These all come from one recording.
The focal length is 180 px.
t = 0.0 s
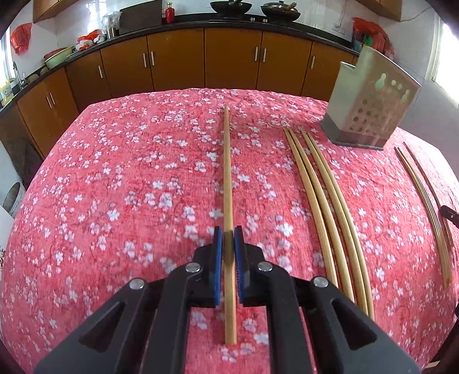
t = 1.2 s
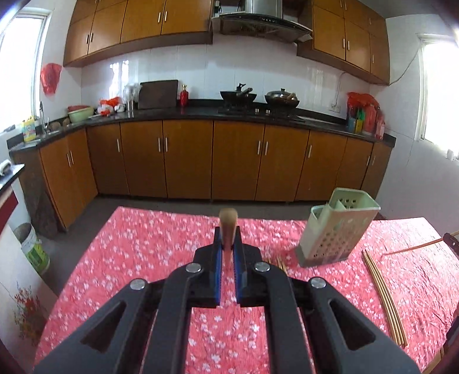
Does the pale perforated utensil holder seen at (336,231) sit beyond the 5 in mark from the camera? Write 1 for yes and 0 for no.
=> 1
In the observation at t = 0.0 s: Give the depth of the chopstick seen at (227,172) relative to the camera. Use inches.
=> The chopstick seen at (227,172) sits about 6.4 in away.
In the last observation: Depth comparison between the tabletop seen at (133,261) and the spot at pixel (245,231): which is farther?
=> The spot at pixel (245,231).
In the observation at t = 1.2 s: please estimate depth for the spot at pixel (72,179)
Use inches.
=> It's 41.3 in away.
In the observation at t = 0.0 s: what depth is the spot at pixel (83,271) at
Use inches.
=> About 3.8 in from the camera.
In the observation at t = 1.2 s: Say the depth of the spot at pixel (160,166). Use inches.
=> It's 54.1 in away.
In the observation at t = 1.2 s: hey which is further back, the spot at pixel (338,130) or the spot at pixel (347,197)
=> The spot at pixel (338,130) is deeper.
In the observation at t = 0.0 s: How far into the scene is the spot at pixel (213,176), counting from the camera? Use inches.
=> I'd say 6.5 in.
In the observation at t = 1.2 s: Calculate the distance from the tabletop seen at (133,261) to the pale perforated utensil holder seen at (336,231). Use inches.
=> Somewhere around 14.4 in.
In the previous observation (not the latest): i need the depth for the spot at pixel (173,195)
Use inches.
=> About 5.9 in.
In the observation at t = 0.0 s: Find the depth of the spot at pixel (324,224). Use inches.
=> Estimated at 5.4 in.
